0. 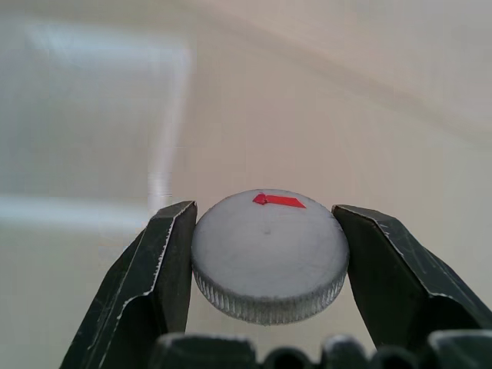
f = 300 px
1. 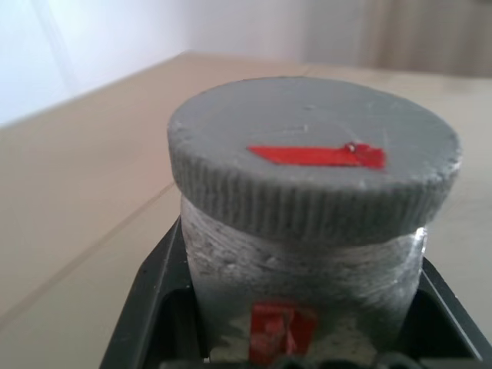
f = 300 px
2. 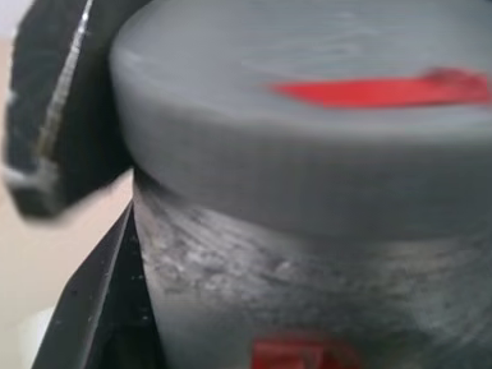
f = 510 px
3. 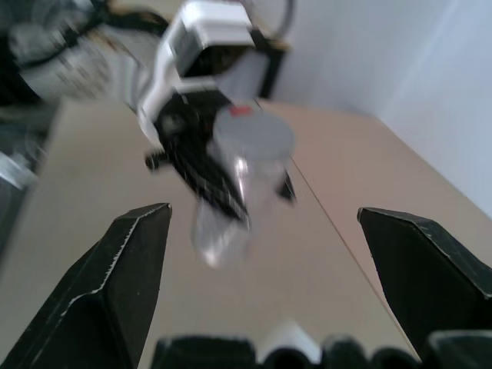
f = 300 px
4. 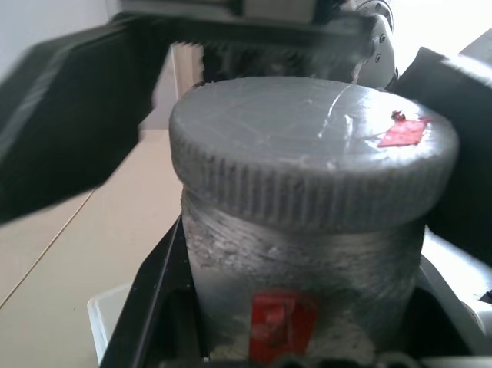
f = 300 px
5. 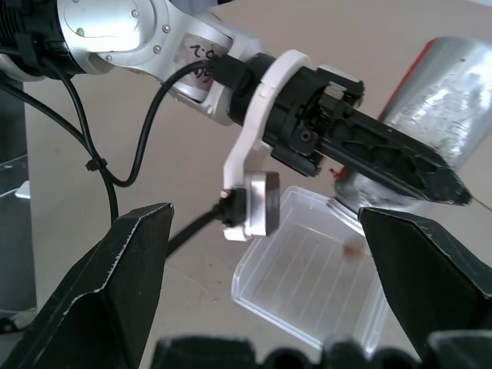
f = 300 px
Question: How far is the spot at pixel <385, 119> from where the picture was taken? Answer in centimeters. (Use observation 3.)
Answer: It's about 81.7 centimeters away.

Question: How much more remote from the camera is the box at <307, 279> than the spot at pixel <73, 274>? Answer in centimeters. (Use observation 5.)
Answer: 19.2 centimeters behind.

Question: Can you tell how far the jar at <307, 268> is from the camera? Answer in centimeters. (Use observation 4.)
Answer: 5.4 centimeters from the camera.

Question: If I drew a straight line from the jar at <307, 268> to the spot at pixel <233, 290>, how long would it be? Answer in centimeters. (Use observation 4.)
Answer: I'd say 1.4 centimeters.

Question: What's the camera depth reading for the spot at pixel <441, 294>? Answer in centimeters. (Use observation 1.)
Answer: 6.1 centimeters or so.

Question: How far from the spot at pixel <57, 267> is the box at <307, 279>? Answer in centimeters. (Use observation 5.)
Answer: Approximately 22.7 centimeters.

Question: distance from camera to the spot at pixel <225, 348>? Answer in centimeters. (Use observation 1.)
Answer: Close to 6.2 centimeters.

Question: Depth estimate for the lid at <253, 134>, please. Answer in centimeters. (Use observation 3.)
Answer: Somewhere near 17.4 centimeters.

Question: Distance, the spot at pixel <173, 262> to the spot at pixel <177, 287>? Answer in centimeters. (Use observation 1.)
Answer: My estimate is 0.7 centimeters.

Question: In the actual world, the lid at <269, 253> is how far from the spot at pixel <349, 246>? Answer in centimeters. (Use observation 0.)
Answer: Roughly 2.5 centimeters in a straight line.

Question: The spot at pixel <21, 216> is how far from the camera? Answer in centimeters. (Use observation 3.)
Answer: It's about 30.3 centimeters away.

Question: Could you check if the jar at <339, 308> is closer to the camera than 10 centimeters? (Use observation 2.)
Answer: yes

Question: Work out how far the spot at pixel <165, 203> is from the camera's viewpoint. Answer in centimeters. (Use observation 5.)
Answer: It's about 10.0 centimeters away.

